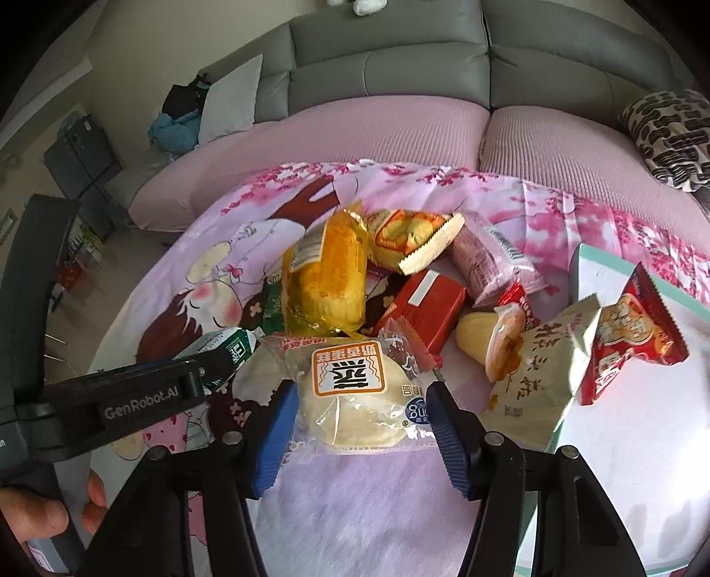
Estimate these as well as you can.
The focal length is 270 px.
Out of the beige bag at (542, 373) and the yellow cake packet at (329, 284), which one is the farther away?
yellow cake packet
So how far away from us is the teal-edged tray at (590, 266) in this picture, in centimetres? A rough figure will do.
17
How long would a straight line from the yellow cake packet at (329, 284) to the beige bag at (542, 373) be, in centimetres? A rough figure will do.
13
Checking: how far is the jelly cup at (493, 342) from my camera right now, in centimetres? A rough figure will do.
14
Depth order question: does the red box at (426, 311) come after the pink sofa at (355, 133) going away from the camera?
No
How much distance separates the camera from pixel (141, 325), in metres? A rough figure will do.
0.26
